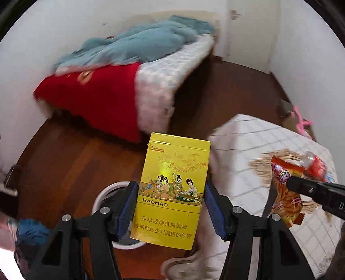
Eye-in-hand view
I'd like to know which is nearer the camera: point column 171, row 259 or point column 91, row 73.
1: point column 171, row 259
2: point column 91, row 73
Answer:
1
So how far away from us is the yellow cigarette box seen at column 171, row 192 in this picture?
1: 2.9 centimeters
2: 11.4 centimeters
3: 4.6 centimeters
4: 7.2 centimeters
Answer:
2
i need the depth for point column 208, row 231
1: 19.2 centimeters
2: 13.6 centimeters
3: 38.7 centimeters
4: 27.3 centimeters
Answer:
4
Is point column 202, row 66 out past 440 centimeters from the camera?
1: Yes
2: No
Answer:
2
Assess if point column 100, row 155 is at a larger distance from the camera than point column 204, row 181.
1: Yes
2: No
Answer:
1
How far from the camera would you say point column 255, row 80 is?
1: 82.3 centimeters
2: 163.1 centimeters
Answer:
2
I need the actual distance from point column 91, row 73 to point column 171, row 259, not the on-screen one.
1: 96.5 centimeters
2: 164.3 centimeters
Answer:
1
